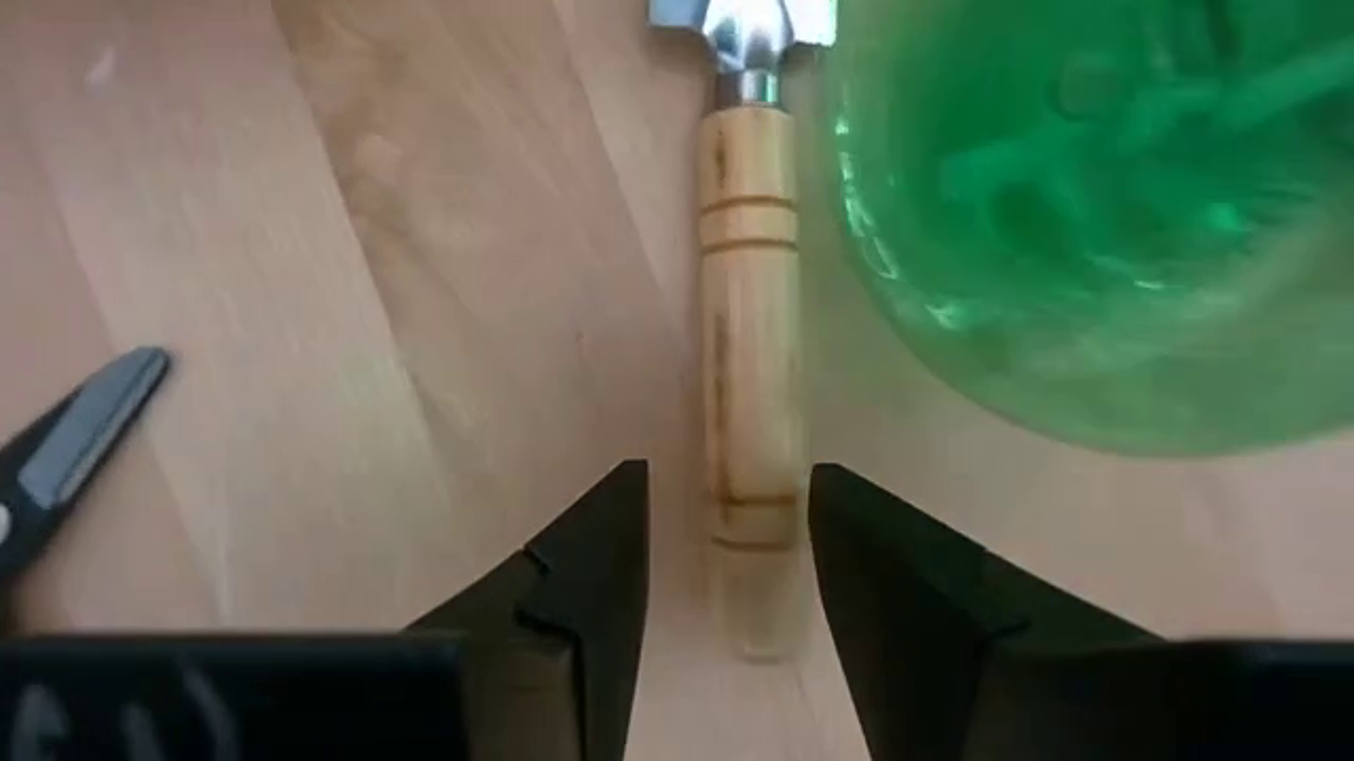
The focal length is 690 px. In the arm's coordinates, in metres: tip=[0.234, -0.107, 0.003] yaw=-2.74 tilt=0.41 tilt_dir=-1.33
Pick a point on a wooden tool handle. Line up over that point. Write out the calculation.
Wooden tool handle: at (754, 381)
Where the gripper would land: (736, 489)
Offset right in the picture ≈ 0.003 m
Offset up in the picture ≈ 0.017 m
Picture right, in the arm's axes = (cos(yaw), sin(yaw)) = (cos(-2.74), sin(-2.74)) = (-0.920, -0.391)
Picture up, in the arm's axes = (-sin(yaw), cos(yaw)) = (0.391, -0.920)
Move = offset right × picture right + offset up × picture up = 0.003 × (-0.920, -0.391) + 0.017 × (0.391, -0.920) = (0.004, -0.017) m
New position = tip + move = (0.234, -0.107) + (0.004, -0.017) = (0.238, -0.124) m
Length of the move = √(0.004² + (-0.017)²) = 0.017 m
Lined up before the move (within 0.02 m)? 0.017 < 0.02, so yes
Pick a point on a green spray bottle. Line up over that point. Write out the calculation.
Green spray bottle: at (1058, 191)
Where the gripper would land: (736, 489)
Offset right in the picture ≈ 0.060 m
Offset up in the picture ≈ 0.053 m
Picture right, in the arm's axes = (cos(yaw), sin(yaw)) = (cos(-2.74), sin(-2.74)) = (-0.920, -0.391)
Picture up, in the arm's axes = (-sin(yaw), cos(yaw)) = (0.391, -0.920)
Move = offset right × picture right + offset up × picture up = 0.060 × (-0.920, -0.391) + 0.053 × (0.391, -0.920) = (-0.034, -0.072) m
New position = tip + move = (0.234, -0.107) + (-0.034, -0.072) = (0.200, -0.179) m
Length of the move = √((-0.034)² + (-0.072)²) = 0.080 m
Lined up before the move (within 0.02 m)? 0.080 ≥ 0.02, so no
